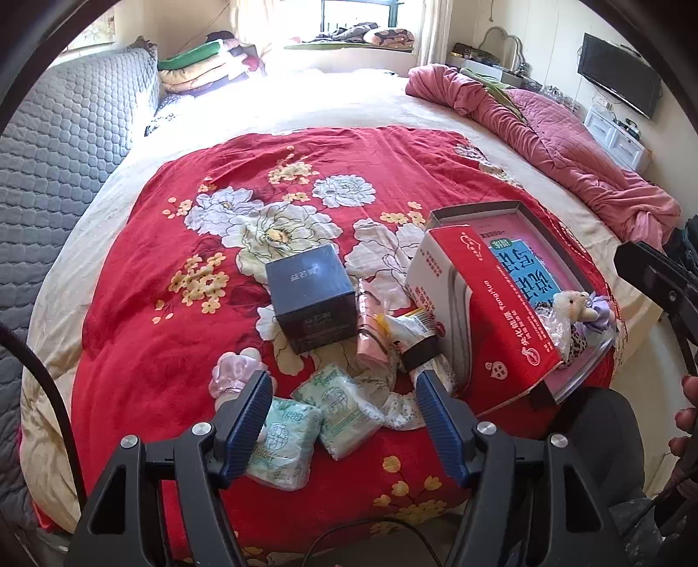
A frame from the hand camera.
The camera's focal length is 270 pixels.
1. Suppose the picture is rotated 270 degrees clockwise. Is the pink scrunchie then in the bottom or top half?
bottom
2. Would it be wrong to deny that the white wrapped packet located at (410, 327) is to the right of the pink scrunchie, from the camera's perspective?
yes
